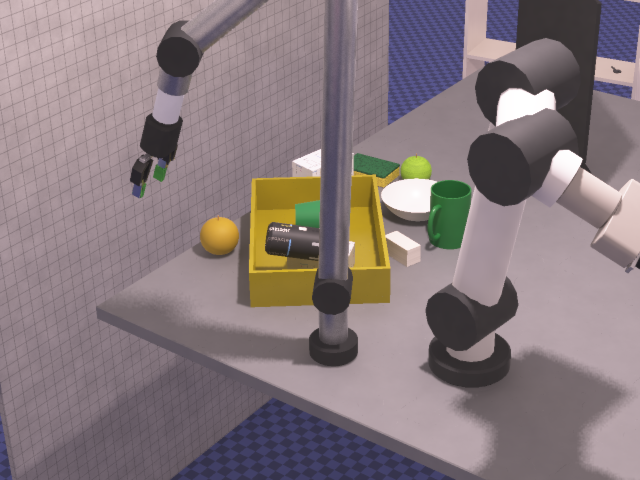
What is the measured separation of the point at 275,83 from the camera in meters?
3.14

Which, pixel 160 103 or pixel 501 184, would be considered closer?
pixel 501 184

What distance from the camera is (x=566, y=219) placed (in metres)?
2.59

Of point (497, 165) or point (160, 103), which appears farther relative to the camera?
point (160, 103)

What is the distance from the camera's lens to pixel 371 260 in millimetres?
2456

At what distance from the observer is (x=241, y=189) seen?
315.3 centimetres

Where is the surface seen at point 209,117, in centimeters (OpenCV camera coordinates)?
(-26.3, -29.1, 296.5)

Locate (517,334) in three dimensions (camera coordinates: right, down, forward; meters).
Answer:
(0.353, 0.169, 2.230)

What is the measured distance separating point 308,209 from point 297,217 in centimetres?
2.7

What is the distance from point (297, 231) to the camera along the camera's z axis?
2322 mm

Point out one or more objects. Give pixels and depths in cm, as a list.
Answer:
- block (403,249): 242.7 cm
- sponge (376,168): 274.7 cm

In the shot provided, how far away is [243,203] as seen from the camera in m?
3.18

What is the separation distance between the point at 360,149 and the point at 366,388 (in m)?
0.92

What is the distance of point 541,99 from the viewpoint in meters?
1.76

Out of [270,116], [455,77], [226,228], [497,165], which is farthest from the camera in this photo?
[455,77]

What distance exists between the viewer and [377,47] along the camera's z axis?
3479 millimetres

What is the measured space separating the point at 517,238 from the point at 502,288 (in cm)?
48.9

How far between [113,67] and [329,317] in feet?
2.82
